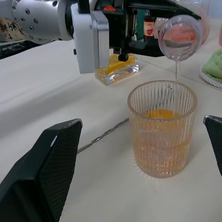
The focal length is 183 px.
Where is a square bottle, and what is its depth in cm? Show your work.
Location: (115, 68)
Opposite edges: (96, 76), (135, 58)
Size in pixels = sqrt((135 - 96)^2 + (76 - 58)^2) = 43 px
Actual size: about 9.6 cm
Depth = focal length * actual size / size in pixels = 183 * 9.6 / 43 = 40.9 cm
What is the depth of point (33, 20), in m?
0.202
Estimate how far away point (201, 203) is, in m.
0.184
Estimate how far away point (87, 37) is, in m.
0.161
